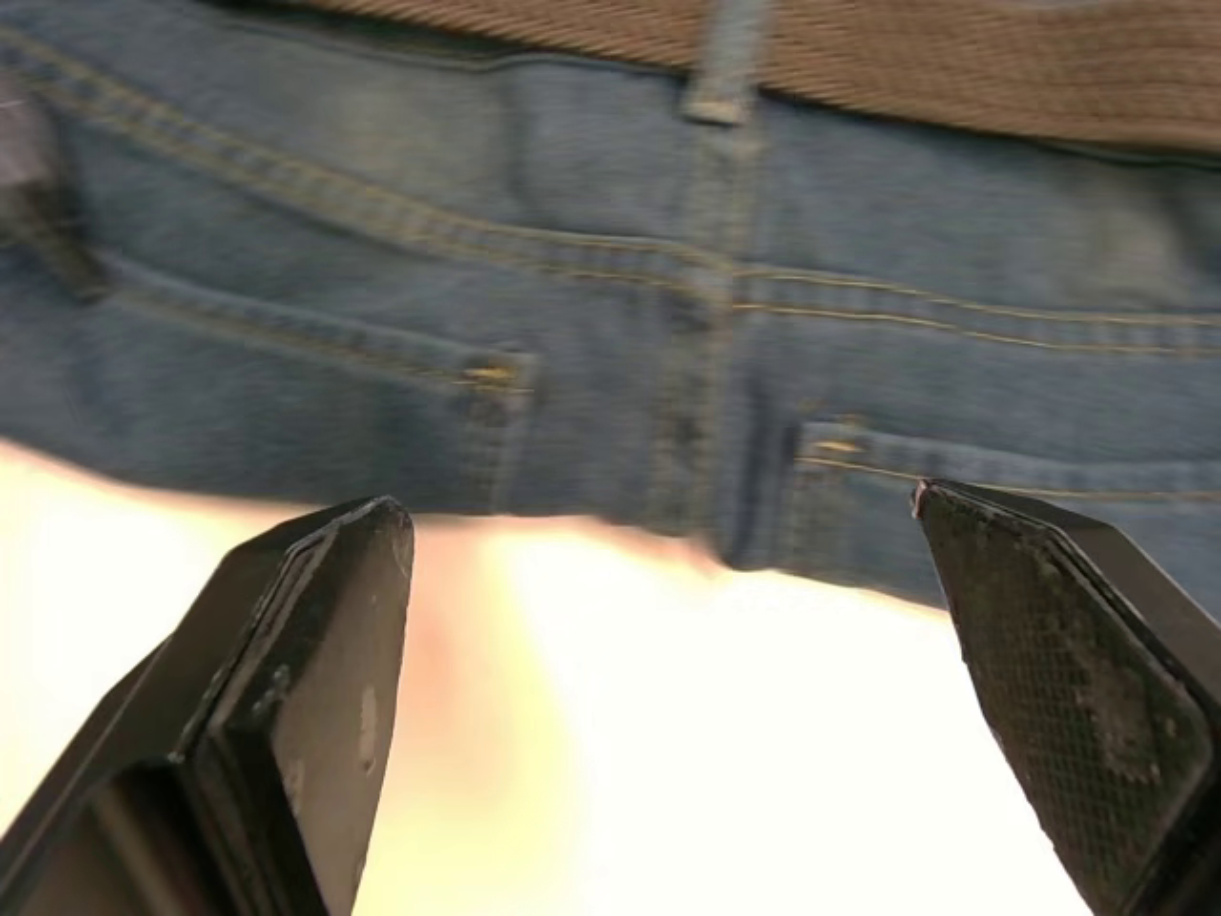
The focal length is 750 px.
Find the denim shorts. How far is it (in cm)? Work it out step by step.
Position in the image: (443, 271)
Edge pixels: (579, 515), (646, 69)
Apparent size = sqrt((646 - 579)^2 + (515 - 69)^2) = 451 px
True size: about 10.3 cm
Distance = focal length * true size / apparent size = 750 * 10.3 / 451 = 17.1 cm
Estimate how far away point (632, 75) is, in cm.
16.7
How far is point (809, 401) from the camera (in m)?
0.172
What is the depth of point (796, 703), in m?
0.198
